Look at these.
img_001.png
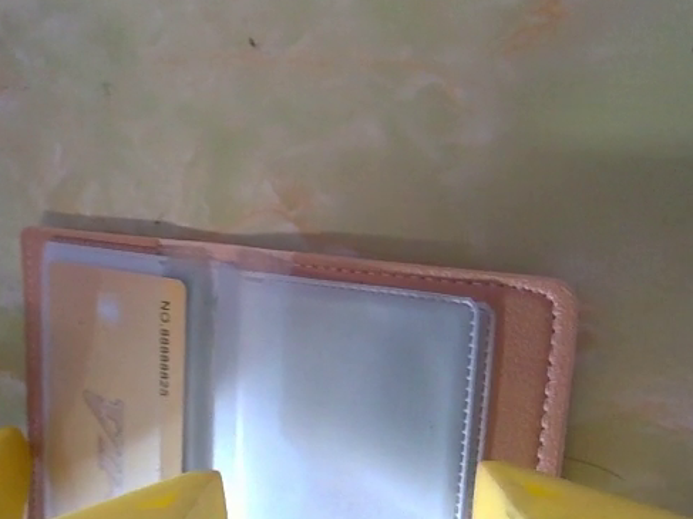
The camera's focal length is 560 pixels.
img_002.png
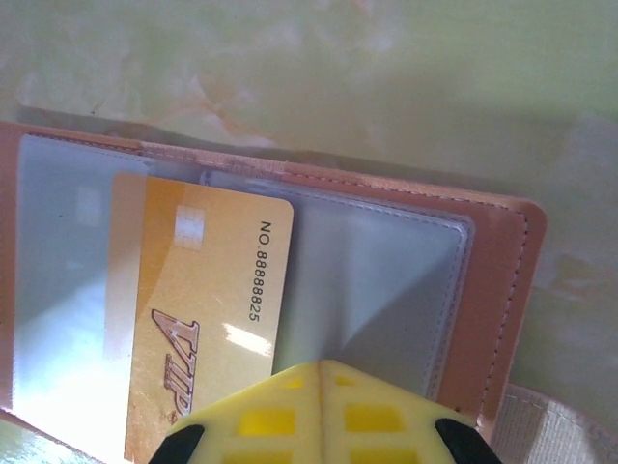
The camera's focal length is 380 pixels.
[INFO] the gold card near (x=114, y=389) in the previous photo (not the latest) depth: 15.1 centimetres
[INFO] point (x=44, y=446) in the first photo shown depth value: 17.1 centimetres
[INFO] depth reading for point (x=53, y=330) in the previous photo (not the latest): 16.3 centimetres
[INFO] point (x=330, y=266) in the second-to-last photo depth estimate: 12.3 centimetres
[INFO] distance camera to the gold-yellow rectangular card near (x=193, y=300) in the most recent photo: 10.3 centimetres
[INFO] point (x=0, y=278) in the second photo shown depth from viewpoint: 13.1 centimetres
